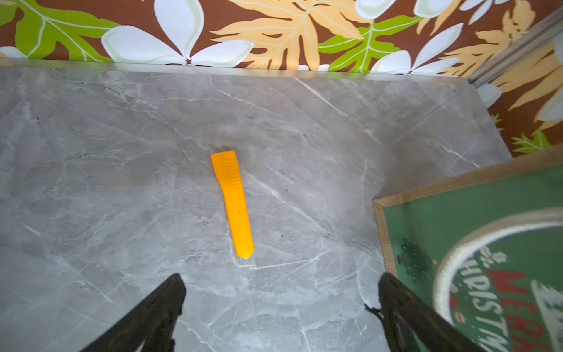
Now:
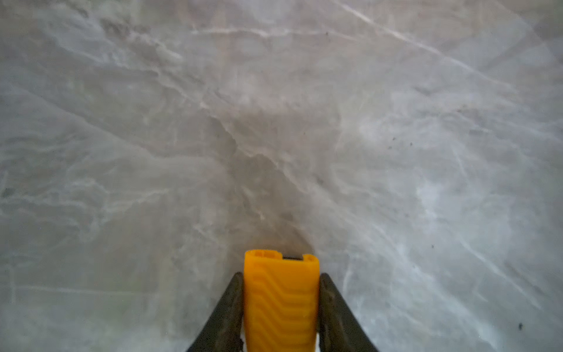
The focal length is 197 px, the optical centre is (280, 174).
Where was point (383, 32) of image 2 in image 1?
[235, 98]
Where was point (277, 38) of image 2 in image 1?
[195, 101]
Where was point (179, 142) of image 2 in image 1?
[156, 135]
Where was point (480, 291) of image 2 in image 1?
[272, 179]
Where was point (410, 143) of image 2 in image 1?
[245, 133]
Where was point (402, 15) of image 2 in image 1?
[241, 93]
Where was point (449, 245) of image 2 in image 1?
[260, 165]
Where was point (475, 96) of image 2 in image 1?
[269, 118]
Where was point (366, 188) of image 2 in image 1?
[229, 148]
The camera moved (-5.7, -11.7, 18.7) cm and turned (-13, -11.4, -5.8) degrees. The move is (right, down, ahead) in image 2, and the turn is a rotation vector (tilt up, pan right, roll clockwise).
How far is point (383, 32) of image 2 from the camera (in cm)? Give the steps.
In image 1: (235, 98)
Lens distortion: small, but non-square pixels can throw off triangulation
Depth ≈ 11.6 cm
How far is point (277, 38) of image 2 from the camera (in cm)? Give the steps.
In image 1: (195, 101)
Lens distortion: small, but non-square pixels can throw off triangulation
Depth ≈ 11.2 cm
